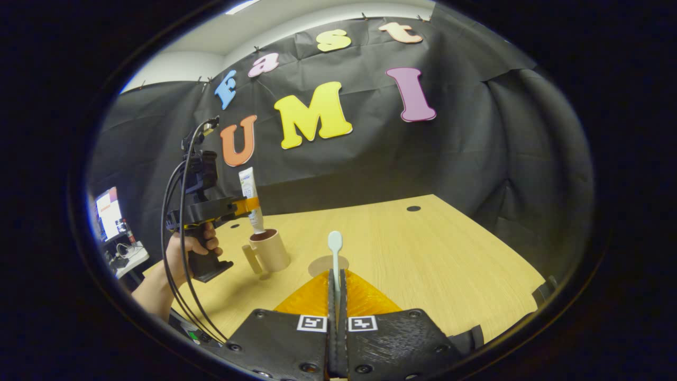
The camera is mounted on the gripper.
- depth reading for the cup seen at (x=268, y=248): 32.6 cm
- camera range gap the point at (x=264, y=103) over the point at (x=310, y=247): 29.9 cm
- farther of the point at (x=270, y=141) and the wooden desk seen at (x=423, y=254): The point at (x=270, y=141)
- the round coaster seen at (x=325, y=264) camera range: 35.7 cm
